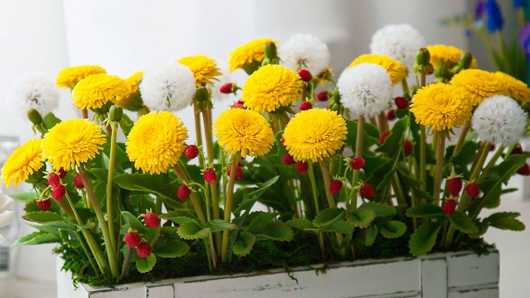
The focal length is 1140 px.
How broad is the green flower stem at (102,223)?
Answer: 0.5cm
